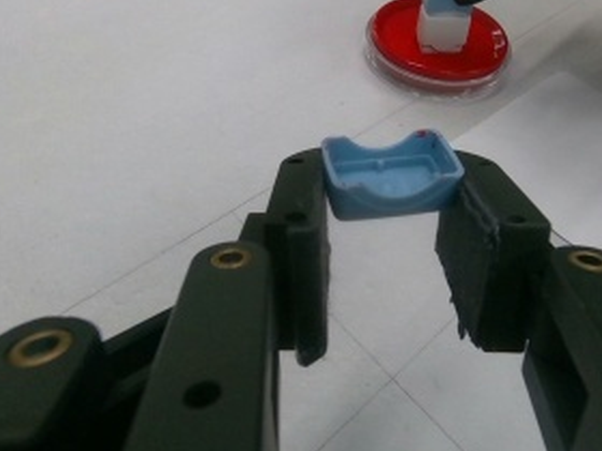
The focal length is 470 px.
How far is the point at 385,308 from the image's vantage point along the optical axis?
0.170 meters

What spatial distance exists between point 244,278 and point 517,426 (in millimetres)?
120

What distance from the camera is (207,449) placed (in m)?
0.049

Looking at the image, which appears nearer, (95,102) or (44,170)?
(44,170)

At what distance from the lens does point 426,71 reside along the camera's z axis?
232mm

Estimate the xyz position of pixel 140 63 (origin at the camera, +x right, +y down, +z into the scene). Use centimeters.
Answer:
(-8.2, -8.4, 25.5)

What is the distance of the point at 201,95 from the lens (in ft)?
0.787

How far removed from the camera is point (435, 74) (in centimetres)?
23.1

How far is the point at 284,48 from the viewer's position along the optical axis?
265mm

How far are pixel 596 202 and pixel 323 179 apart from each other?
16.0cm

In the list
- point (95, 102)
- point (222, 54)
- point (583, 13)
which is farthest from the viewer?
point (583, 13)

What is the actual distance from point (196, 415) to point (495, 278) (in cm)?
5.7

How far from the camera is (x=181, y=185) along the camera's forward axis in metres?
0.205

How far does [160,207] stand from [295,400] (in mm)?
97

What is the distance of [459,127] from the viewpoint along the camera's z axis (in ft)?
0.748

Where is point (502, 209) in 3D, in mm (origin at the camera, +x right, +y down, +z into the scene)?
(38, -3, 84)

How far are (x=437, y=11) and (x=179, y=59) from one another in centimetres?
13.6

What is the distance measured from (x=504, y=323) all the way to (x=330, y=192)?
46mm

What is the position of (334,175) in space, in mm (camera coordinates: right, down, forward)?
(8, -11, 105)

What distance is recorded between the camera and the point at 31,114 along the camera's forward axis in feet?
0.754

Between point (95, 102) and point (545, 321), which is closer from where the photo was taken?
point (545, 321)

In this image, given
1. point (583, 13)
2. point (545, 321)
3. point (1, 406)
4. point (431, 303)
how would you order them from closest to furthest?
point (1, 406), point (545, 321), point (431, 303), point (583, 13)

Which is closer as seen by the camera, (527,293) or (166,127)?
(527,293)
